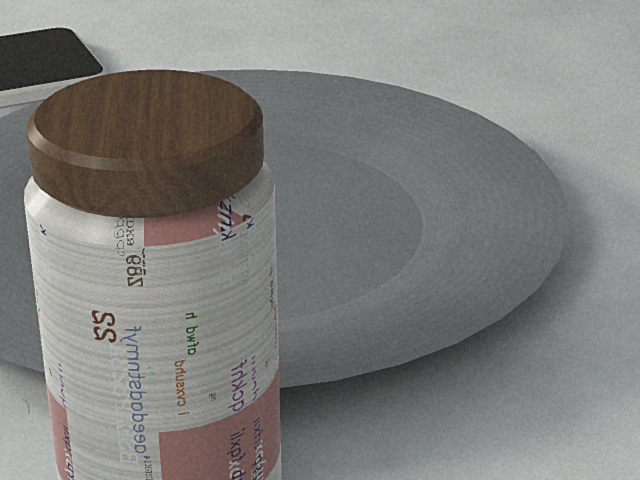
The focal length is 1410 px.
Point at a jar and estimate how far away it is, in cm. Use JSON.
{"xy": [156, 278], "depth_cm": 32.6}
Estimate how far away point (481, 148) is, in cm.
56.7
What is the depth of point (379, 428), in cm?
42.6
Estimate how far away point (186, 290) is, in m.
0.329
